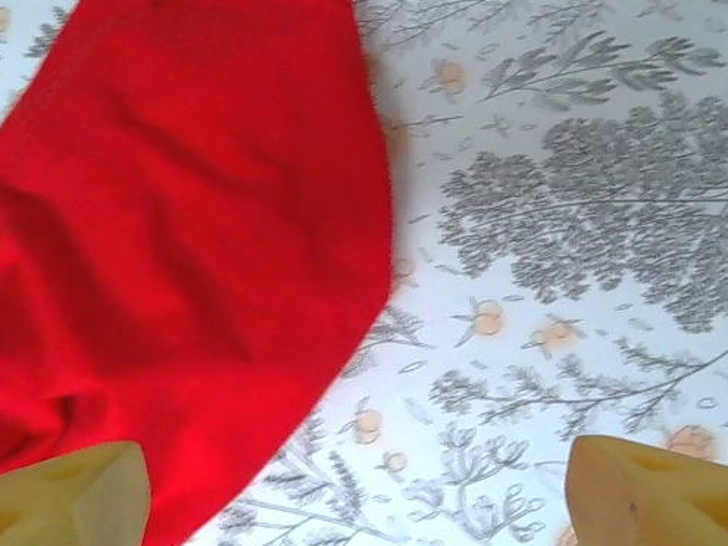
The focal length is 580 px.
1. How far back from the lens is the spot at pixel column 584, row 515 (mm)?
about 90 millimetres
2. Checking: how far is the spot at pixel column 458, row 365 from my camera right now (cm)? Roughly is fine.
about 25 centimetres
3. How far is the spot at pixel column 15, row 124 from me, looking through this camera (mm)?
about 274 millimetres
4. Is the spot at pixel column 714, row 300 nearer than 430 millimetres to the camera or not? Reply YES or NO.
YES
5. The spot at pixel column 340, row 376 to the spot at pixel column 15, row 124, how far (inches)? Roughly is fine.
about 8 inches
